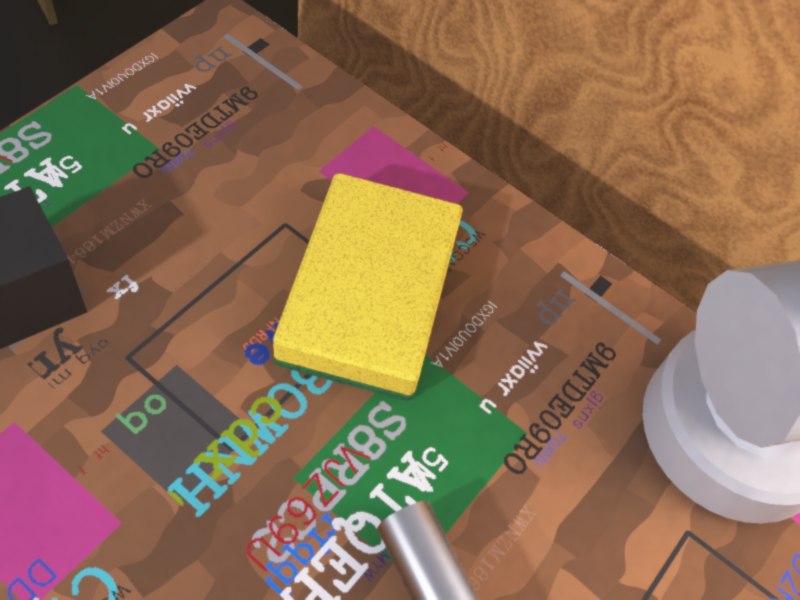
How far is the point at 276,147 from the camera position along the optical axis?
53.0cm

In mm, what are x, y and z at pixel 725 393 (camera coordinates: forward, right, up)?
(392, 143, -41)

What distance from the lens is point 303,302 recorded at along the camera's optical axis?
0.45 m

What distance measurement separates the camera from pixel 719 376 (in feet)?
1.30

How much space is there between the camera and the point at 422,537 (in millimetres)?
390

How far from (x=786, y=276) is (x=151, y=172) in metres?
0.34

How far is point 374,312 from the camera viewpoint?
17.63 inches

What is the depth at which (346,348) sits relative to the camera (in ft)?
1.43

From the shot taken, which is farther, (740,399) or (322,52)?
(322,52)

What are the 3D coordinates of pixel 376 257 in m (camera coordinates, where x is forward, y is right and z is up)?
(0.465, -0.012, 0.022)

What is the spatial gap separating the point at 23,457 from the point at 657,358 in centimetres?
32.3

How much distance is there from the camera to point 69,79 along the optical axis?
1676 millimetres

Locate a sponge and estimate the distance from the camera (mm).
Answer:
(368,287), 455 mm

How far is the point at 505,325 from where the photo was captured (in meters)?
0.48

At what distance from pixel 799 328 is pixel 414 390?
0.18m

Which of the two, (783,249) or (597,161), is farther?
(597,161)

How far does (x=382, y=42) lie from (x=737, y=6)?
10.93 inches

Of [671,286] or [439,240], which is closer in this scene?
[439,240]
